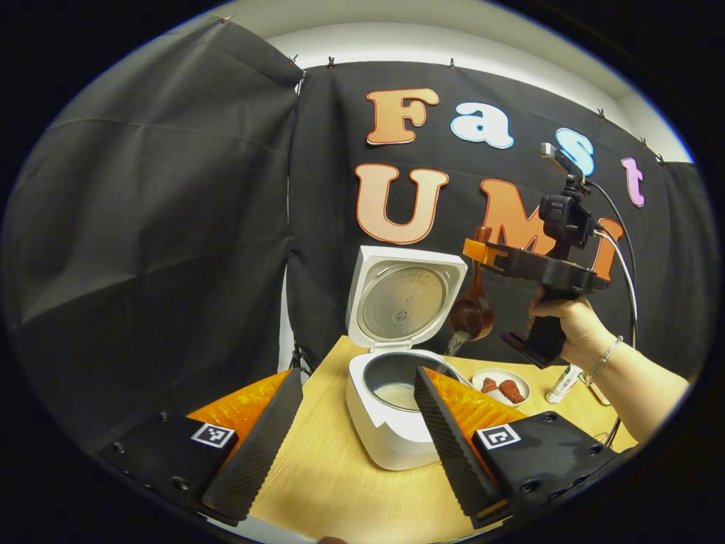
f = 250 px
> Is the camera closer to the white rice cooker near x=388, y=431 than to pixel x=292, y=185? (yes/no)
yes
> Could you estimate how far pixel x=485, y=112 is from the camera? Answer in metres. Tell me briefly.
From the lens, pixel x=485, y=112 is about 0.612m away.
> I want the one farther from the camera, the small white dish near x=490, y=373 or pixel x=341, y=248. Answer in a sentence.
Given the small white dish near x=490, y=373 and pixel x=341, y=248, the farther one from the lens is pixel x=341, y=248.
